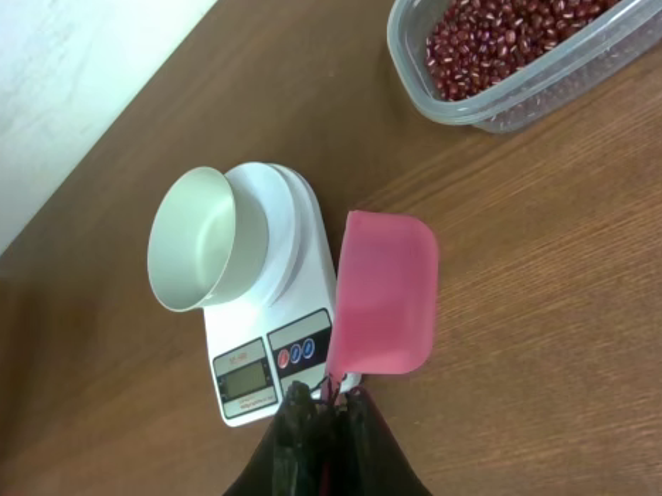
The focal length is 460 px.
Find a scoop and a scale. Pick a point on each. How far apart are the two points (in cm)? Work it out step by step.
Scoop: at (384, 328), depth ~ 10.4 cm
Scale: at (271, 326), depth ~ 38.2 cm
Offset across the image ~ 8.4 cm
Depth offset = 38.2 - 10.4 = 27.8 cm
Straight-line distance = sqrt(offset across the image**2 + depth offset**2) = sqrt(8.4**2 + 27.8**2) = 29.0 cm
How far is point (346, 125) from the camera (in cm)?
40.6
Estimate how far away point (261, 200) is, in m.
0.39
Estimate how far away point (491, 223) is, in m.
0.30
